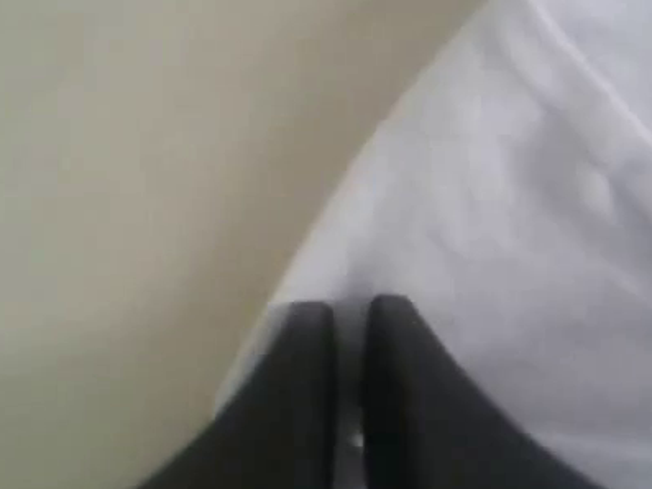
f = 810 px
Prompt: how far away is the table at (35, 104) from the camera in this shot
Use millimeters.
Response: Around 137 mm.

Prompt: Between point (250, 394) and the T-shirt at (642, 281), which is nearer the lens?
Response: Point (250, 394).

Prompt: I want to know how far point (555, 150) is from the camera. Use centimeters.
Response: Around 13.3 cm.

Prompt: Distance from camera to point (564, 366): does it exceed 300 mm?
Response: No.

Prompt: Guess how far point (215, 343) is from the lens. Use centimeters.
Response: Around 13.4 cm.

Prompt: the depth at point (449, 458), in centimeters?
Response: Around 8.1 cm.

